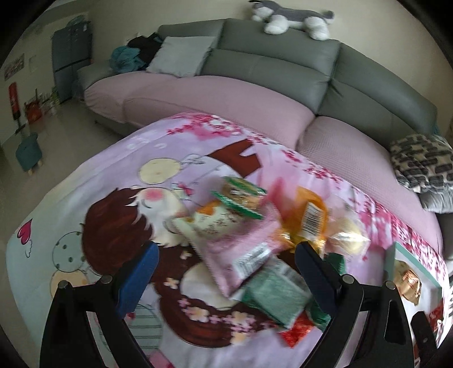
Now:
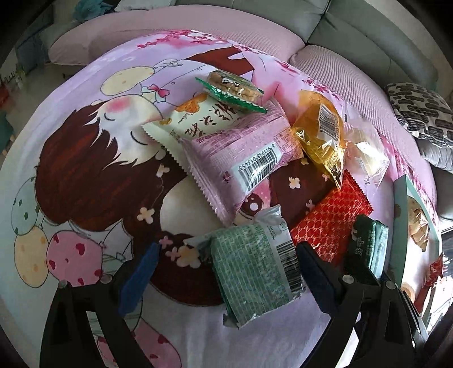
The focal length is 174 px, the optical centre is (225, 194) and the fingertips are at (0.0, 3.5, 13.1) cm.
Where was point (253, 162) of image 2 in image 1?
[248, 258]
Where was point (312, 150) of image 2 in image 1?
[295, 245]
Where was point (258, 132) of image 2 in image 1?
[253, 237]
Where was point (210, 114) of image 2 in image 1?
[222, 217]
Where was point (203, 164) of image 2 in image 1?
[214, 257]
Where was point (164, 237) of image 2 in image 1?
[183, 299]
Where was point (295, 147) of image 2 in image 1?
[283, 243]
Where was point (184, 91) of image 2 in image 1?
[205, 191]
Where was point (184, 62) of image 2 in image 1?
[205, 159]
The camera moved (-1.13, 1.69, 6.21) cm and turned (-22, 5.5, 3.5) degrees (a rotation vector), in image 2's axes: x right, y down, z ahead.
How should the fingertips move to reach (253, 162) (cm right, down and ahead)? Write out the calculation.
In image 1: (248, 258)
Lens distortion: too large to triangulate
Estimated depth ≈ 11.1 cm
Right of the camera = (x - centre x) · depth / focal length = (253 - 225) · 11.1 / 174 = 1.8 cm
Down from the camera = (y - centre y) · depth / focal length = (162 - 194) · 11.1 / 174 = -2.0 cm
From the fingertips = (right, down, depth) - fingertips = (1.8, -2.0, 11.1) - (0.0, 3.5, 13.1) = (1.8, -5.5, -2.0) cm
Between the fingers? no
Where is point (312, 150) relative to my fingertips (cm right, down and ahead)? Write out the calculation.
In image 1: (295, 245)
Lens distortion: noticeable, but triangulation still works here
Corrected for the turn = (295, 245) rotated by (22, -5.5, -3.5) degrees = (275, 173)
Parallax in x = 275 - 312 = -37 px
Pixels from centre = 275 - 225 = 50 px
Depth = (focal length · move right - pixels from centre · move ahead) / parallax = (174 · (-1.13) - 50 · 6.21) / (-37) = (-196.62 - 310.5) / (-37) = -507.12 / (-37) = 13.7 cm
Right of the camera ≈ 7.7 cm
Down from the camera ≈ -3.9 cm
From the fingertips = (right, down, depth) - fingertips = (7.7, -3.9, 13.7) - (0.0, 3.5, 13.1) = (7.7, -7.4, 0.6) cm
Between the fingers? no
